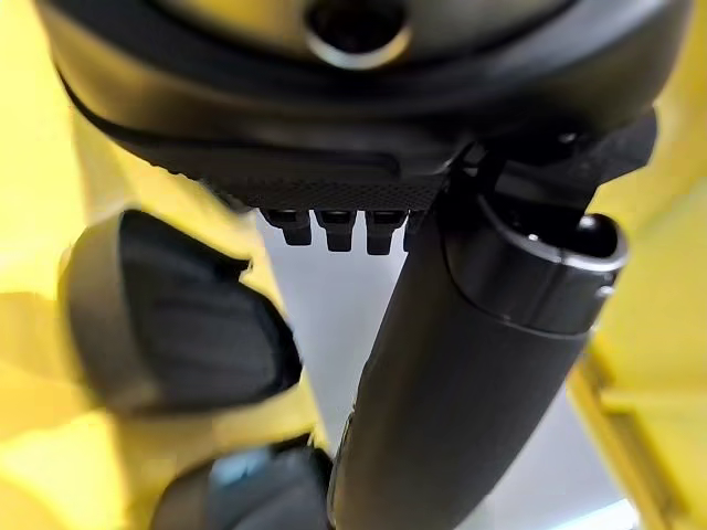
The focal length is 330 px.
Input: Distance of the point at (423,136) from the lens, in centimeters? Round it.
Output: 5 centimeters.
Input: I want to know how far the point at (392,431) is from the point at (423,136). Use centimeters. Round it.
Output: 6 centimeters.
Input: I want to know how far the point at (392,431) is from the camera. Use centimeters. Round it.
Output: 7 centimeters.
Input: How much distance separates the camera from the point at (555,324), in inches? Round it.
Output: 2 inches.
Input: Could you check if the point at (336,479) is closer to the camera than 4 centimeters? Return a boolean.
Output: False
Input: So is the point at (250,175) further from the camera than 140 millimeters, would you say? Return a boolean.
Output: False
